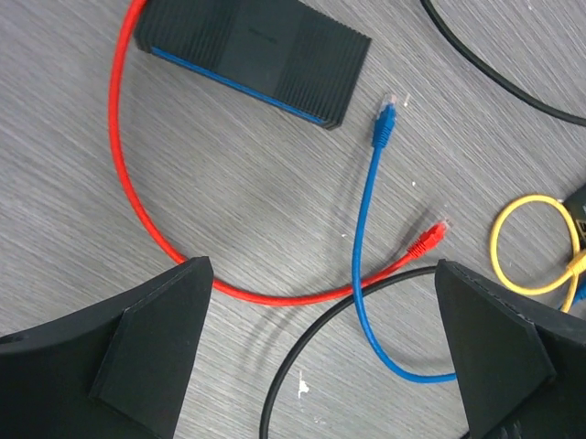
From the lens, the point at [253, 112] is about 11.2 inches away.
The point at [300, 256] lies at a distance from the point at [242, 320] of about 2.6 inches.
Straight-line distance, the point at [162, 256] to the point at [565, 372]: 10.2 inches.
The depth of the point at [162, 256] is 11.2 inches.
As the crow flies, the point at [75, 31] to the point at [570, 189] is 16.6 inches.
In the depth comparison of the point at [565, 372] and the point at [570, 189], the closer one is the point at [565, 372].
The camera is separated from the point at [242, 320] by 11.9 inches.
